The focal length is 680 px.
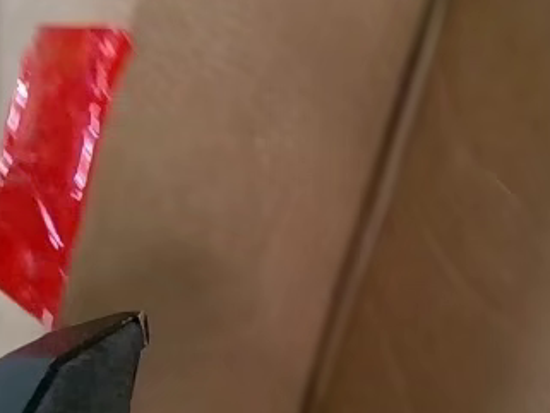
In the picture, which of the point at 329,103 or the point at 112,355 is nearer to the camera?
the point at 112,355

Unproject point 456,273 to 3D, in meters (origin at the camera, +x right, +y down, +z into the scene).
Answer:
(0.032, 0.012, 0.117)

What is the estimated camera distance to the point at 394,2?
0.131 metres

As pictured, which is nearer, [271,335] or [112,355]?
[112,355]

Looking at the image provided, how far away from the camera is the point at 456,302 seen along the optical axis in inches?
4.54

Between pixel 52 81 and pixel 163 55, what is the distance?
0.022 metres

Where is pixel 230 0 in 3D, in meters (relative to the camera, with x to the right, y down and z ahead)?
(-0.006, -0.031, 0.107)

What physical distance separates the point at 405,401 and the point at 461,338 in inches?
0.70

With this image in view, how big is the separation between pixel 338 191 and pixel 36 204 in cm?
5.4

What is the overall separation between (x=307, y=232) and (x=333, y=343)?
2.7cm

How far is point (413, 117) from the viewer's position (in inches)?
5.33

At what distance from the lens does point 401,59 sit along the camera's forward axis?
0.135 m

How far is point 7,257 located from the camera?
0.118 metres

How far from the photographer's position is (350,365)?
0.136 metres

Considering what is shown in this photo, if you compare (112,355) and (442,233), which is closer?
(112,355)

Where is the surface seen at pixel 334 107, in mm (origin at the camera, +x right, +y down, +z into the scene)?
(11, -18, 127)

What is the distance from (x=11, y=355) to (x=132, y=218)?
1.27 inches

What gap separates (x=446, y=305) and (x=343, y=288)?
2.7 cm

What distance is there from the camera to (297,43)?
0.118 metres

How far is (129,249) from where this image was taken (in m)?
0.105

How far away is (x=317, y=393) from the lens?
0.141 m
